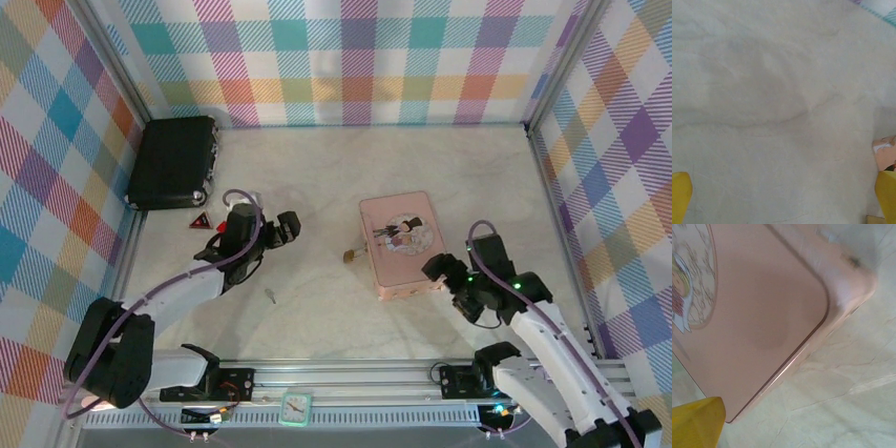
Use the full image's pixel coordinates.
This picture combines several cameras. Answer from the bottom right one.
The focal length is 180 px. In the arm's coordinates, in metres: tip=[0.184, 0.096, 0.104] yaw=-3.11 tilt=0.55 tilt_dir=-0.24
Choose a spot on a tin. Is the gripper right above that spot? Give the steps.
Tin: pixel (758, 317)
Where the gripper would land: (865, 347)
Error right in the image ~ -0.045 m
Error up in the image ~ 0.039 m
Image right, in the arm's axes = (cos(yaw), sin(yaw)) = (cos(-3.11), sin(-3.11)) = (-1.000, -0.032)
Image up, in the arm's axes = (-sin(yaw), cos(yaw)) = (0.032, -1.000)
Move = error right * image right + error up * image up = -0.045 * (-1.000, -0.032) + 0.039 * (0.032, -1.000) = (0.046, -0.038) m
Target = tip + move = (0.184, 0.096) + (0.046, -0.038) = (0.230, 0.058) m
Length of the move = sqrt(0.046**2 + (-0.038)**2) = 0.060 m
Lined up (within 0.02 m)? 0.060 >= 0.02, so no
